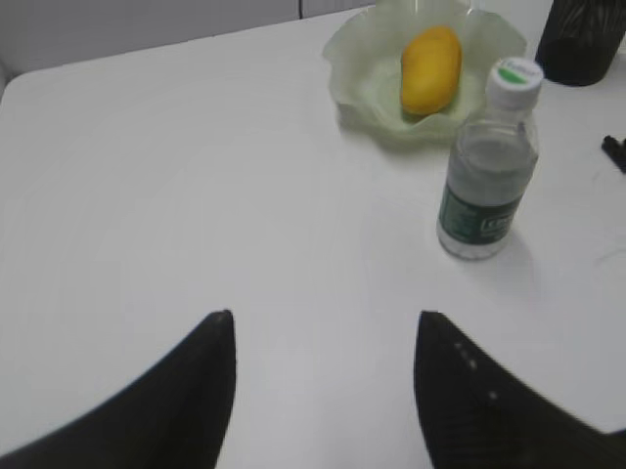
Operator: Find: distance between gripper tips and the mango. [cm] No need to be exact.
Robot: 44
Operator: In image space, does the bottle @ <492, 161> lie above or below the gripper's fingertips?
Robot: above
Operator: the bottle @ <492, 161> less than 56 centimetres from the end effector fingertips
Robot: yes
